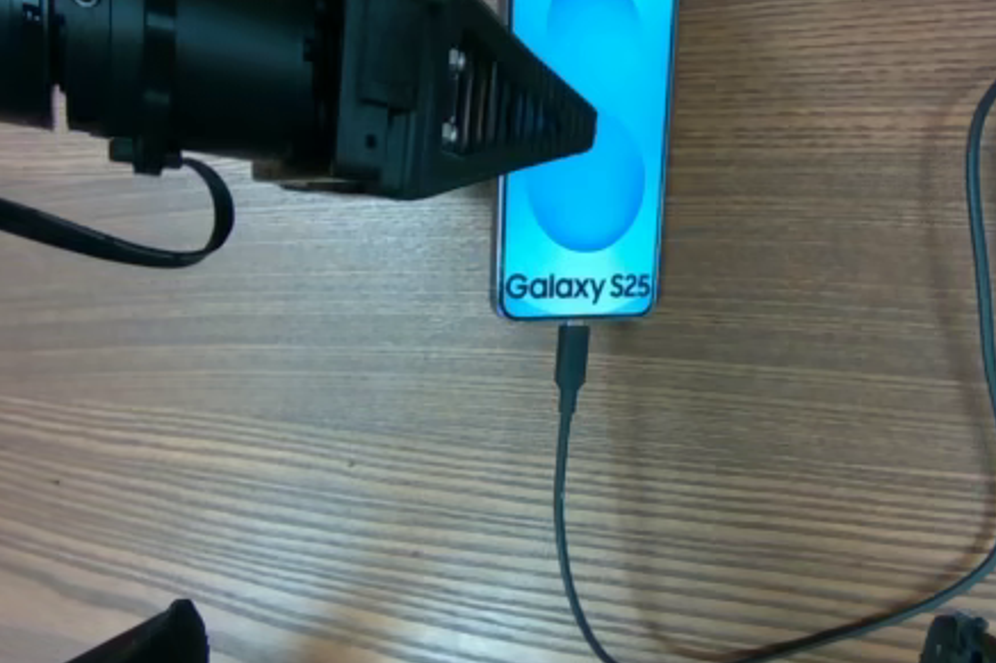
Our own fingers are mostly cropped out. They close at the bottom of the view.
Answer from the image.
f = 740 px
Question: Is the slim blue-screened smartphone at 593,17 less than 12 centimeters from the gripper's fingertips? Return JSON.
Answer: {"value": false}

